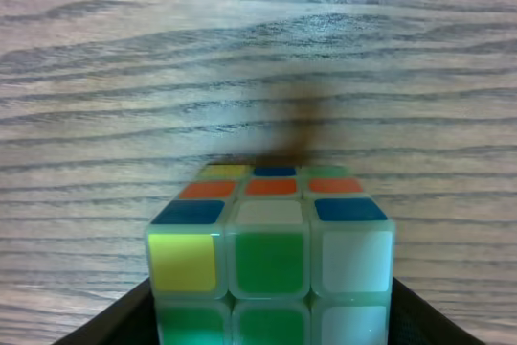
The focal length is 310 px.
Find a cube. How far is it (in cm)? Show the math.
Location: (267, 226)
Endpoints: (268, 200), (268, 298)
Span in pixels = 298 - 200 = 98 px
Real span: about 2.4 cm
Depth = focal length * real span / span in pixels = 310 * 2.4 / 98 = 7.6 cm
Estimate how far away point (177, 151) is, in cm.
12.3
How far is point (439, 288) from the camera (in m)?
0.135
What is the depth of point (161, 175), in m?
0.126
